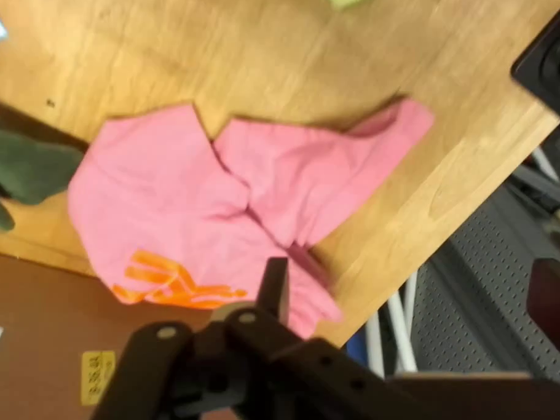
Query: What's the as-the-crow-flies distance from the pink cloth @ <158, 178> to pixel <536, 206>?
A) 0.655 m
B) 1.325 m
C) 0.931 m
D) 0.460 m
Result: B
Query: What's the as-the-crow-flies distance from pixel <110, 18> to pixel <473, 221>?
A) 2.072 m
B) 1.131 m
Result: B
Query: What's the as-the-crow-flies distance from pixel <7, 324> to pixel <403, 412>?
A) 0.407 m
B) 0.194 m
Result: A
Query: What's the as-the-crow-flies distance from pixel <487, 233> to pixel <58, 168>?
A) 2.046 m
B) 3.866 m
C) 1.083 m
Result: C
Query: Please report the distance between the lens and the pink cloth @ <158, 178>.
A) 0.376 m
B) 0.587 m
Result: A
